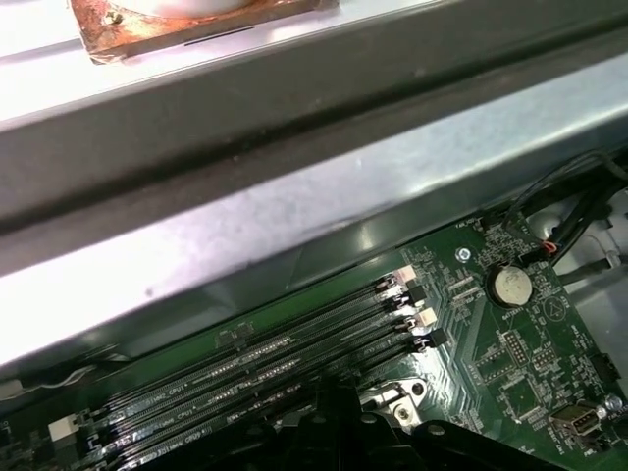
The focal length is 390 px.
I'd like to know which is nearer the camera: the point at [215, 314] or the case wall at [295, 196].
case wall at [295, 196]
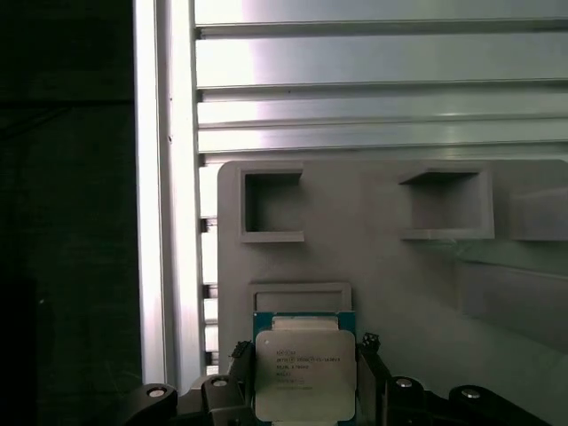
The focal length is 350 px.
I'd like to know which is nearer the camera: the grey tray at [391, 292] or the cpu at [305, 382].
cpu
